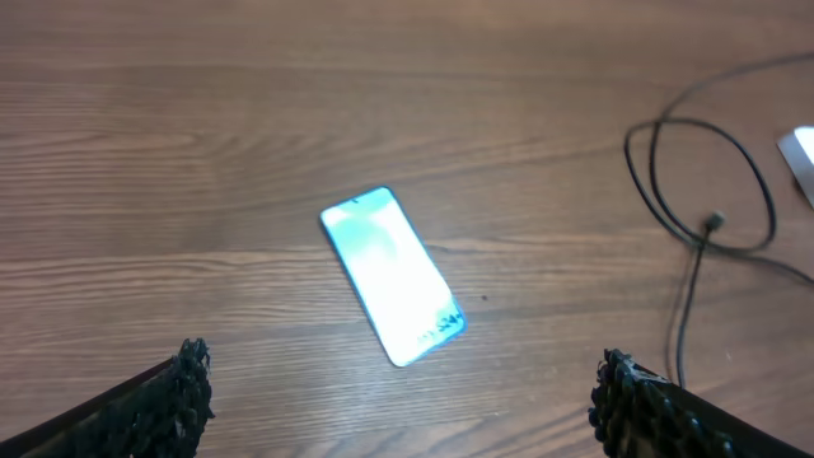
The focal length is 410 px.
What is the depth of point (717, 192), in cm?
50.2
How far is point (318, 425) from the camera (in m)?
0.33
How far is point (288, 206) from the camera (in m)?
0.39
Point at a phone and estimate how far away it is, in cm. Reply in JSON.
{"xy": [411, 307], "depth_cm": 36.7}
